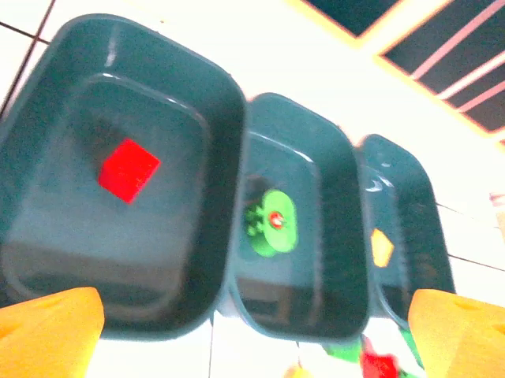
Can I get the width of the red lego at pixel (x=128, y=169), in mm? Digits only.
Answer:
35
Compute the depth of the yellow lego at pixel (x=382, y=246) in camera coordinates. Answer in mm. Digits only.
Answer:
421
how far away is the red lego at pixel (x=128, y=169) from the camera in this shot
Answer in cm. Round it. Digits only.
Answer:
24
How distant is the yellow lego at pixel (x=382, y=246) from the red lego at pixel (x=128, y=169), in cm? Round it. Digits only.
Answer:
34
